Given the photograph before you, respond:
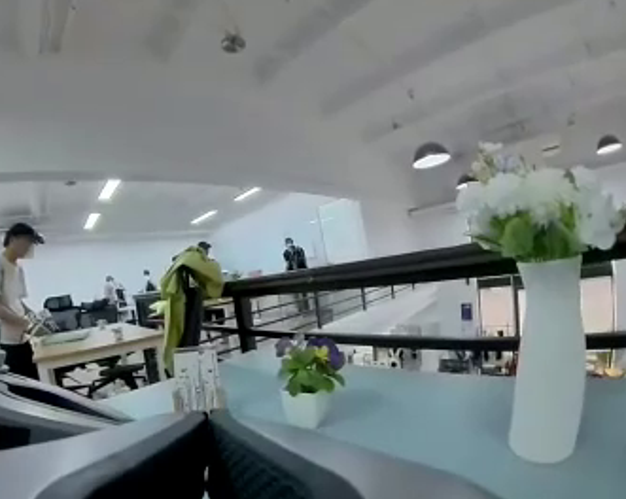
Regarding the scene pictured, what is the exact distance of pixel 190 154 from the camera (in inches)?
106.51

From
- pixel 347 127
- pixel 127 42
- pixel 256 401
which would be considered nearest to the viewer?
pixel 256 401

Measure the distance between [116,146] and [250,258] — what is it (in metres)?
3.569

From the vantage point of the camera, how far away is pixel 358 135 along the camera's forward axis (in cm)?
488.0

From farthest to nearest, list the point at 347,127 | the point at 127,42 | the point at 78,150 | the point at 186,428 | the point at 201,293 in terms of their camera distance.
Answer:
the point at 347,127
the point at 127,42
the point at 78,150
the point at 201,293
the point at 186,428

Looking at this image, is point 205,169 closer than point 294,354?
No

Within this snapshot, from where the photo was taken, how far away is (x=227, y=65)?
300.8 cm

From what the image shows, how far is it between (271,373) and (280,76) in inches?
148.95

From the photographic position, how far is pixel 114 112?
2108 millimetres

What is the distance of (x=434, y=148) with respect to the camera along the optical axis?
368.9 centimetres

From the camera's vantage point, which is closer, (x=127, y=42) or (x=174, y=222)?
(x=127, y=42)

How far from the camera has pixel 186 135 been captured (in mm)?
2689

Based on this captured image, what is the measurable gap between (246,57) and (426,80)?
2.381 m

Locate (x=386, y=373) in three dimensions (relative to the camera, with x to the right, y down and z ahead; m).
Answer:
(0.179, 0.275, 0.642)

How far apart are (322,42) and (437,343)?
3.499 meters

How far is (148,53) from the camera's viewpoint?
2.371 metres

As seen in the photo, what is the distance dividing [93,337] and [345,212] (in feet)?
15.227

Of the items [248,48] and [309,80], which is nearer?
[248,48]

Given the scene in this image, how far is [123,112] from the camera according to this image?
218.0 cm

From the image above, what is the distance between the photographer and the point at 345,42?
313.2cm

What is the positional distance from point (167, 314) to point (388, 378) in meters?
0.902

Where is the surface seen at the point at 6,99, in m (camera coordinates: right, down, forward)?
(-2.376, -1.393, 1.344)

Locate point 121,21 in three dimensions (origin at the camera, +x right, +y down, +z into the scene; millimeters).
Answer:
(-1540, -2194, 1870)
